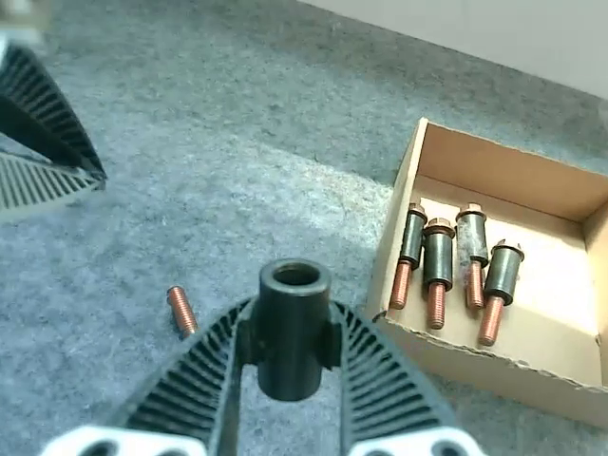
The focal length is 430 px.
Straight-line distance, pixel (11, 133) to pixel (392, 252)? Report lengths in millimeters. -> 169 millimeters
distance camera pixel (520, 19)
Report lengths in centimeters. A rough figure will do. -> 41 centimeters
